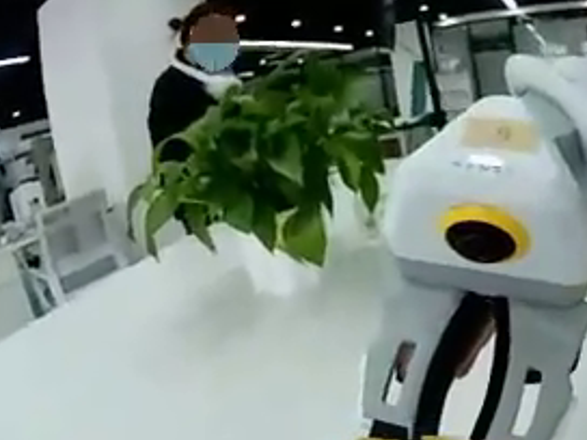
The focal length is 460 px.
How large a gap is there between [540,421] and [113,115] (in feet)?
10.778

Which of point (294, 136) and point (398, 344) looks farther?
point (294, 136)

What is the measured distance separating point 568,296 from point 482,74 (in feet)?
18.973

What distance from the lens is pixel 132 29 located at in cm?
308.4

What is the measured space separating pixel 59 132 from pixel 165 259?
2988mm

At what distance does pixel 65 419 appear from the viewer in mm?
467

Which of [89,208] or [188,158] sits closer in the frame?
[188,158]

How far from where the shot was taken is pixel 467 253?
0.456ft

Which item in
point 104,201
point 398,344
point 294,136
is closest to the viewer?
point 398,344

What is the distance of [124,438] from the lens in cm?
41.0

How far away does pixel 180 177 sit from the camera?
2.039ft

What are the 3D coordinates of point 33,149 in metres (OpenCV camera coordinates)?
(-3.333, -0.869, 5.029)

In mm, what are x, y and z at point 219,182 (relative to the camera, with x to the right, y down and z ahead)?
(-98, -49, 588)

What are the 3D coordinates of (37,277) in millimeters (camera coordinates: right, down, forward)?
(-1543, 310, 2388)

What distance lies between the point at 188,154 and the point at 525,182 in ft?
1.980

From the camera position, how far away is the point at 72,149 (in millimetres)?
3364

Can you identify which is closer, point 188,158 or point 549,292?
point 549,292

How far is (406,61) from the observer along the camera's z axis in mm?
1839

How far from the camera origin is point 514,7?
4.771m

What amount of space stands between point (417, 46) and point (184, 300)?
150.3cm

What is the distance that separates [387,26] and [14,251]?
2.278 meters

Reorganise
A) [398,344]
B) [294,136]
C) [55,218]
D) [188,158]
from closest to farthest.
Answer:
[398,344] < [294,136] < [188,158] < [55,218]

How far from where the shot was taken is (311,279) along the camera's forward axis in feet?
2.247
